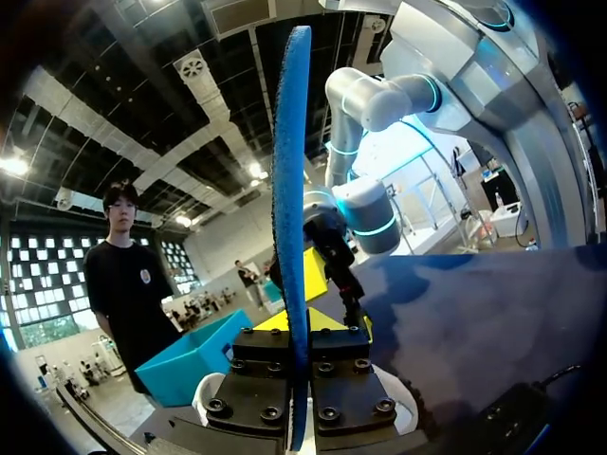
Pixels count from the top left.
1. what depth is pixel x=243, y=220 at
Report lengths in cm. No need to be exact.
795 cm
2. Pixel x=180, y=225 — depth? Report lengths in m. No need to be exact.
7.79 m
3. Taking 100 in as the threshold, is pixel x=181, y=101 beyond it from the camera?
yep
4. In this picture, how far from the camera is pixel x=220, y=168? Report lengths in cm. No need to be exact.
701 cm
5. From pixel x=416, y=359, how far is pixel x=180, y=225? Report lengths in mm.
9417 mm
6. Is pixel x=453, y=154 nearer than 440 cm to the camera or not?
yep
